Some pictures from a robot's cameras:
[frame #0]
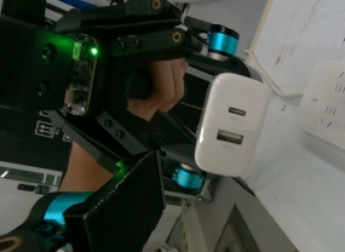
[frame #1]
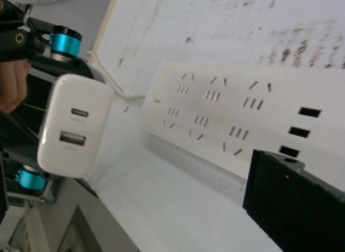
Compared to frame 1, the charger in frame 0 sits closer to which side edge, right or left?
Right

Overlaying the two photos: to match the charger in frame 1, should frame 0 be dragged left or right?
Left

